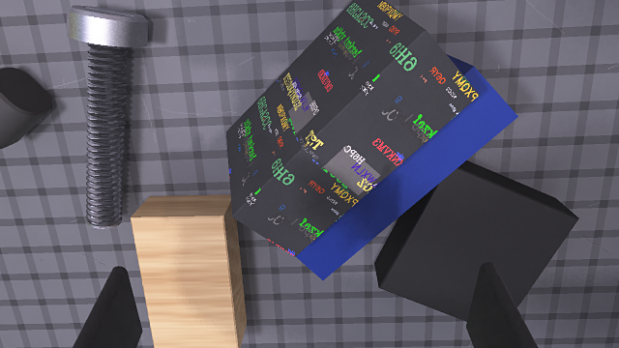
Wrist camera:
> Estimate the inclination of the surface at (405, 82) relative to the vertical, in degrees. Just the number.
72
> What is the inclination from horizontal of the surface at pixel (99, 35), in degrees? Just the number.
11
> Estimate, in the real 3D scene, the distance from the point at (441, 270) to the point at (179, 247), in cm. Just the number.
15
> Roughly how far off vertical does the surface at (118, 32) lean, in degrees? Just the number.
53
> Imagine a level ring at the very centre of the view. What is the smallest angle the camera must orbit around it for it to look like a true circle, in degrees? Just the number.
20
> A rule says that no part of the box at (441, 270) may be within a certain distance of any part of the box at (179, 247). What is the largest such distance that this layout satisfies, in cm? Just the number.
9
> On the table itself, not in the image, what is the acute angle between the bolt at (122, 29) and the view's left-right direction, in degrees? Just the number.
80
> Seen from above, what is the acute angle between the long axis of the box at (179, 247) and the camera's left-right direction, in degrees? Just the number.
88
